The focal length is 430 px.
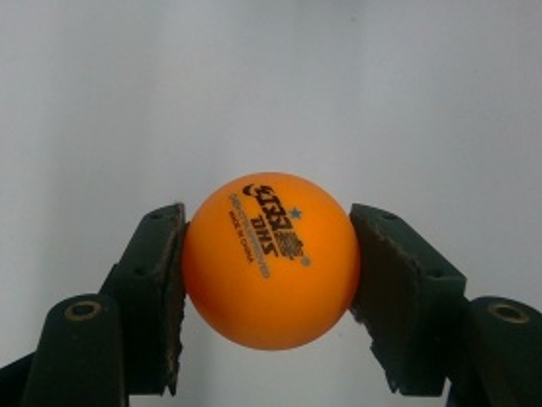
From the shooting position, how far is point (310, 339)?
7.7 cm

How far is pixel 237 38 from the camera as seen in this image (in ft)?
0.878

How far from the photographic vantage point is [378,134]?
257 millimetres

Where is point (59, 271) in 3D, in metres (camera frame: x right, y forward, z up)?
(-0.128, 0.245, -0.041)

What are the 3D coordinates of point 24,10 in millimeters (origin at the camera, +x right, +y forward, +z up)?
(-166, 273, 130)

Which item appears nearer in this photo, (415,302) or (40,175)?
(415,302)

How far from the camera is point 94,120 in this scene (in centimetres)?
26.0

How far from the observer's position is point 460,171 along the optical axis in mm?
253

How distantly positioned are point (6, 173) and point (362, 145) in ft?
0.727

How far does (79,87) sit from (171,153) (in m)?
0.077

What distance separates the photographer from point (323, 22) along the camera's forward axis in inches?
10.57

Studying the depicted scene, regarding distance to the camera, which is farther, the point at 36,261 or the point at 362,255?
the point at 36,261

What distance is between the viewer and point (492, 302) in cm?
7.2

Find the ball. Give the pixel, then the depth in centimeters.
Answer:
(271, 263), 6.8 centimeters

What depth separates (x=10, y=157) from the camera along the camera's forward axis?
25.7cm

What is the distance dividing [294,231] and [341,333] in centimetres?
18.3

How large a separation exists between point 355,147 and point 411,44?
7.3cm
